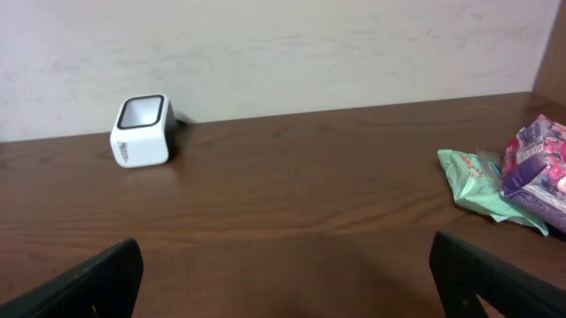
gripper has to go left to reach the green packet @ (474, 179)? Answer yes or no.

No.

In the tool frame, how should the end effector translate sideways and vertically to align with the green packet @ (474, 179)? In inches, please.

8.8 right, 3.5 down

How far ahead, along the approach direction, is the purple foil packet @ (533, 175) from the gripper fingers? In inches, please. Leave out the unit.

6.8

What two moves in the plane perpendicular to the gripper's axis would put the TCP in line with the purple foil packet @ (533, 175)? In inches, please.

9.6 right, 2.3 down

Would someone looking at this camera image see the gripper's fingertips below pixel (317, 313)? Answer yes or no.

No.

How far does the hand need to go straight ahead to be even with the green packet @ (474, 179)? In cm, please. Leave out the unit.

21.9

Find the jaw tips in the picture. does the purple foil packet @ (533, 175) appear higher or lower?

Higher.

